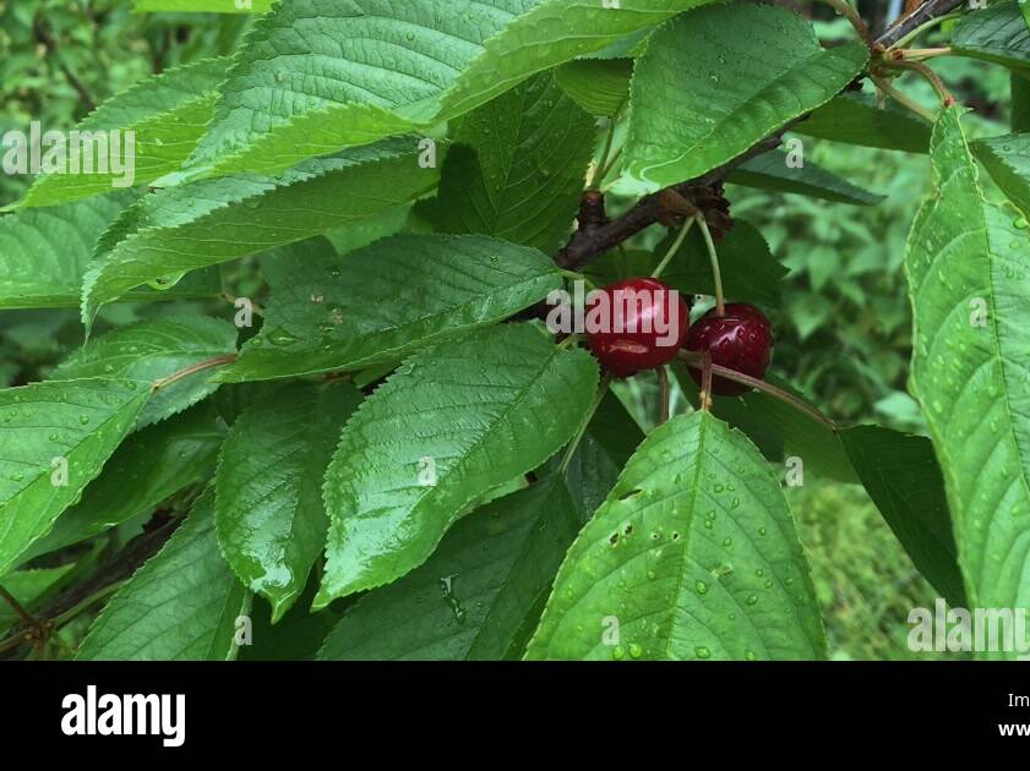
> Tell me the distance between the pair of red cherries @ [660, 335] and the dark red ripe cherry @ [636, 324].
approximately 0.006 meters
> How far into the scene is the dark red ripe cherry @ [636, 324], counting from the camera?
approximately 0.276 meters
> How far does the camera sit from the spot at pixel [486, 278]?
approximately 0.272 meters
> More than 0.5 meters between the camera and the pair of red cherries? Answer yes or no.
no
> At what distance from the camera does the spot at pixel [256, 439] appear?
approximately 0.272 meters
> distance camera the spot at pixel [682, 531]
approximately 0.247 meters
